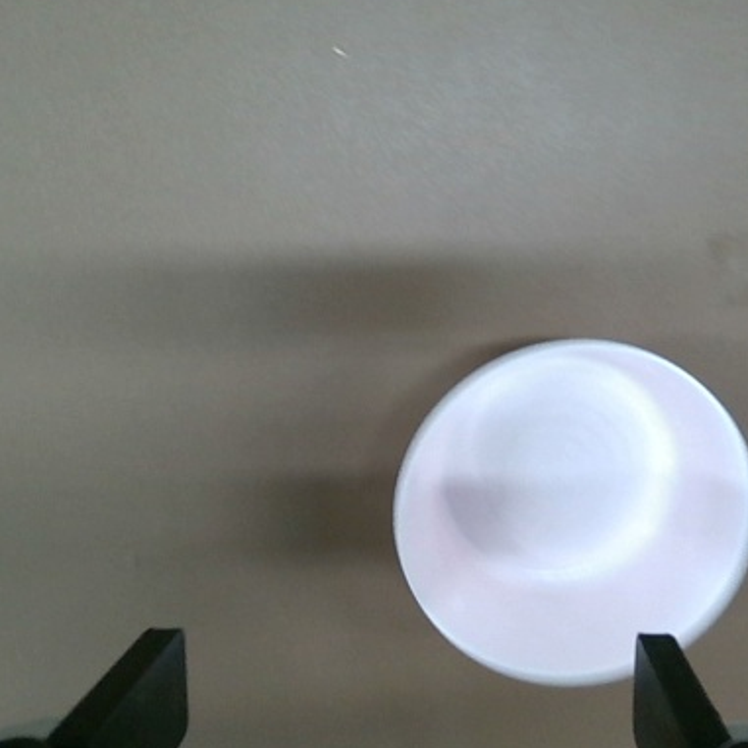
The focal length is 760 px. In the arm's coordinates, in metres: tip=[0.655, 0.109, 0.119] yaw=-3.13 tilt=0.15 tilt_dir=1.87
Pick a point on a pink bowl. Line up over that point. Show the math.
Pink bowl: pixel (576, 511)
Where the gripper would land: (419, 454)
Offset right in the image ≈ 0.060 m
Offset up in the image ≈ -0.029 m
Image right, in the arm's axes = (cos(yaw), sin(yaw)) = (cos(-3.13), sin(-3.13)) = (-1.000, -0.012)
Image up, in the arm's axes = (-sin(yaw), cos(yaw)) = (0.012, -1.000)
Move = offset right * image right + offset up * image up = 0.060 * (-1.000, -0.012) + (-0.029) * (0.012, -1.000) = (-0.060, 0.028) m
Goal = tip + move = (0.655, 0.109) + (-0.060, 0.028) = (0.595, 0.137) m
Length of the move = sqrt((-0.060)^2 + 0.028^2) = 0.066 m
Already lined up (within 0.02 m)? 0.066 >= 0.02, so no
